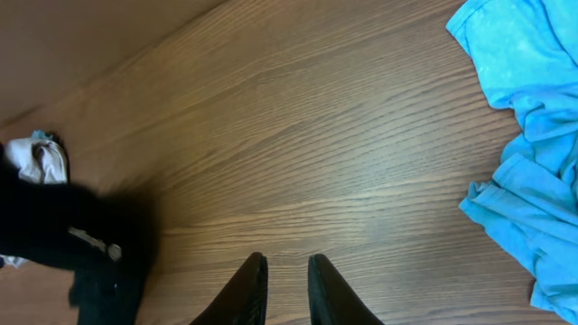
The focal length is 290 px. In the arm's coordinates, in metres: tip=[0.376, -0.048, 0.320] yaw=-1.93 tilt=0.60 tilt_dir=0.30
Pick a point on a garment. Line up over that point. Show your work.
Garment: pixel (517, 34)
Where the gripper would land: (382, 195)
Offset right in the picture: about 0.150 m
Offset up in the picture: about 0.189 m
Picture right, in the arm's axes = (cos(yaw), sin(yaw)) = (cos(-1.93), sin(-1.93)) = (-0.352, -0.936)
Picture up, in the arm's axes = (-sin(yaw), cos(yaw)) = (0.936, -0.352)
Move = offset right * picture right + offset up * picture up = 0.150 * (-0.352, -0.936) + 0.189 * (0.936, -0.352) = (0.124, -0.207) m
Goal = tip + move = (0.376, -0.048) + (0.124, -0.207) = (0.500, -0.255) m
Distance to move = sqrt(0.124^2 + (-0.207)^2) = 0.241 m
Lined up already (within 0.02 m)? 0.241 >= 0.02, so no
